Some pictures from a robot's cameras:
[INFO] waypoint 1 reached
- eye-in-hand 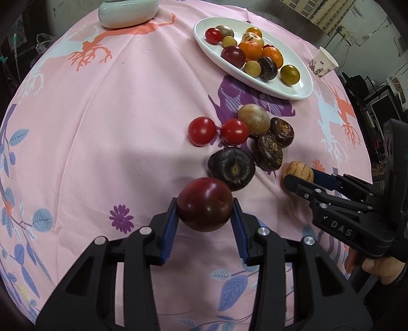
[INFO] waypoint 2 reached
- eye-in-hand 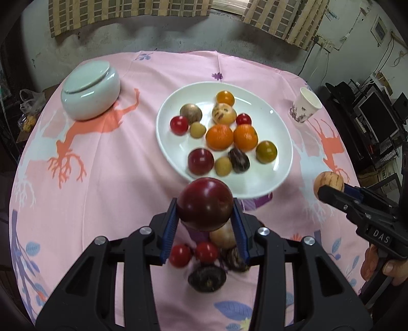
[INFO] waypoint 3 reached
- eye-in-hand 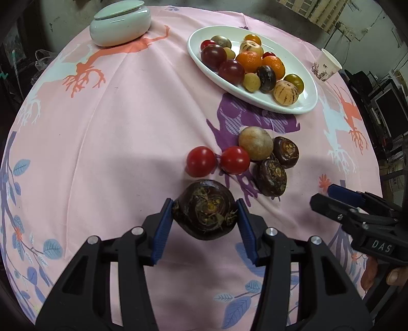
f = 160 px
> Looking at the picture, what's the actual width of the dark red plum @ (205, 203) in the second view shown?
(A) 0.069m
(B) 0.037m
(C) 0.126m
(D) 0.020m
(B)
